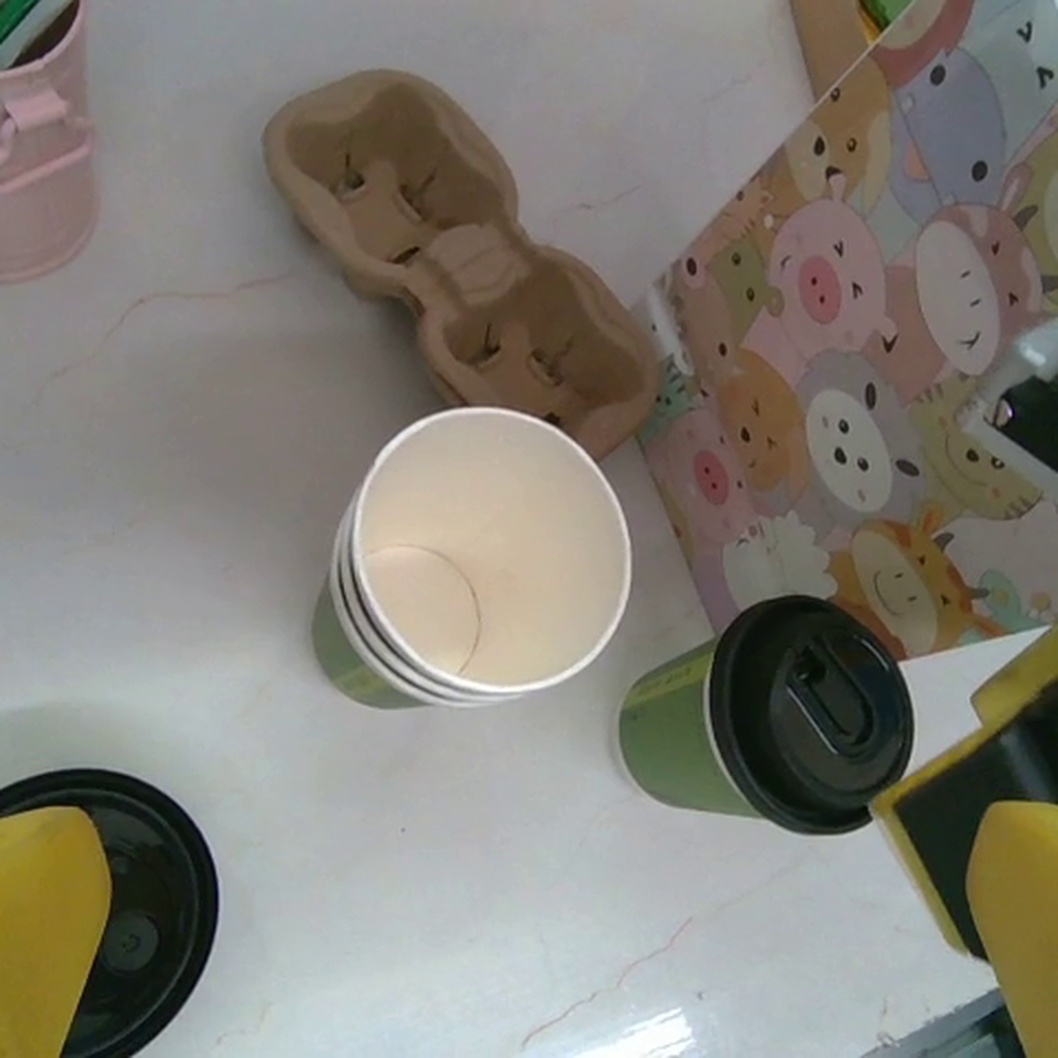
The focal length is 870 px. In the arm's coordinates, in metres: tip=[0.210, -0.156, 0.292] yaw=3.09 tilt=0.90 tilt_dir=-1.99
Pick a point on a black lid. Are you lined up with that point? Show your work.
Black lid: pixel (812, 704)
Where the gripper would land if it went straight down: (236, 864)
Offset right in the picture ≈ 0.179 m
Offset up in the picture ≈ 0.052 m
Picture right, in the arm's axes = (cos(yaw), sin(yaw)) = (cos(3.09), sin(3.09)) = (-0.999, 0.052)
Picture up, in the arm's axes = (-sin(yaw), cos(yaw)) = (-0.052, -0.999)
Move = offset right · picture right + offset up · picture up = 0.179 · (-0.999, 0.052) + 0.052 · (-0.052, -0.999) = (-0.182, -0.043) m
New position = tip + move = (0.210, -0.156) + (-0.182, -0.043) = (0.028, -0.199) m
Length of the move = √((-0.182)² + (-0.043)²) = 0.187 m
Lined up (within 0.02 m)? 0.187 ≥ 0.02, so no
